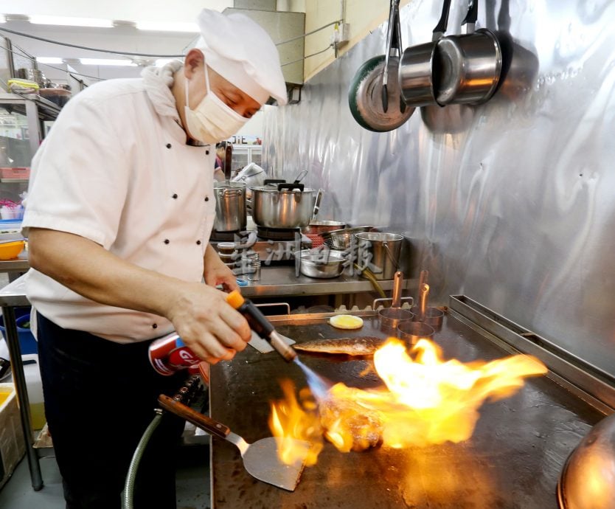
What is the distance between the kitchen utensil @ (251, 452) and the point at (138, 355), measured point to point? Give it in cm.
49.8 cm
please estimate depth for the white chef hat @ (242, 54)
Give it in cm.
101.0 cm
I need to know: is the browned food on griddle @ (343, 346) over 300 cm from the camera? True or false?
False
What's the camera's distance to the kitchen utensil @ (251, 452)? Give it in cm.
85.8 cm
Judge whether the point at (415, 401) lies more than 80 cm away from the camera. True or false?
True
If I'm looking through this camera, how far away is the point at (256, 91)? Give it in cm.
106.8 cm
